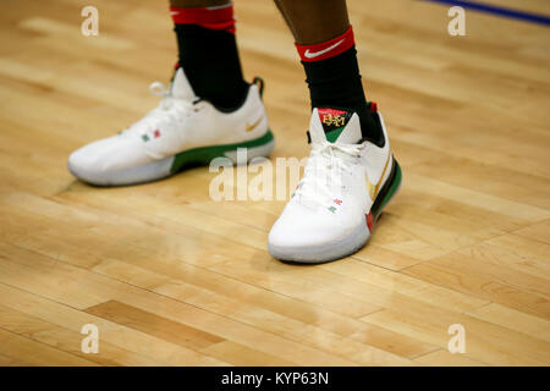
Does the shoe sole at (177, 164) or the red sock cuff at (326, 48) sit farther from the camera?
the shoe sole
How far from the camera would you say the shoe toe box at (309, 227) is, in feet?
5.4 feet
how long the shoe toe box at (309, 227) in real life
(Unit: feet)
0.4 feet
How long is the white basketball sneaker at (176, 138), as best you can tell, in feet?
1.0 feet
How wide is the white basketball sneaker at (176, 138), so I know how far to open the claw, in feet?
0.4 feet
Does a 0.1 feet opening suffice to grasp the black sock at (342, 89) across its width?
no
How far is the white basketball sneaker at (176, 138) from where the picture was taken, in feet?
6.2 feet
